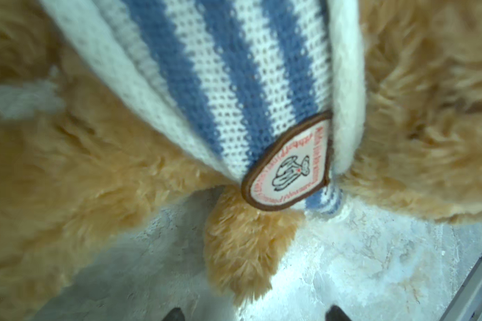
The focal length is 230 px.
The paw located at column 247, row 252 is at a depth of 104 millimetres.
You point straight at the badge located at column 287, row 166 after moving 12 millimetres right and 58 millimetres up.
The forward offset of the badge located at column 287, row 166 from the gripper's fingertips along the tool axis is 11 millimetres.
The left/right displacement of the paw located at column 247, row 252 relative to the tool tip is 2 millimetres left.
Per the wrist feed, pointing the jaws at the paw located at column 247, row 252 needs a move up.
